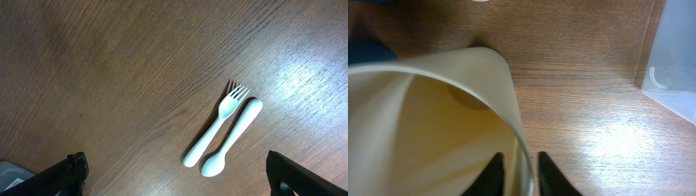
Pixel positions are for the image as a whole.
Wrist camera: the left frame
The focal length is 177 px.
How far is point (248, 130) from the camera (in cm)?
27.6
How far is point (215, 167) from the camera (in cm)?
29.3
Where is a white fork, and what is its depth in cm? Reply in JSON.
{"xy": [218, 125], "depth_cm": 26.3}
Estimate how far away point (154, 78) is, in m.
0.247
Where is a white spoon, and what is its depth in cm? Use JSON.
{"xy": [234, 135], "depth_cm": 27.4}
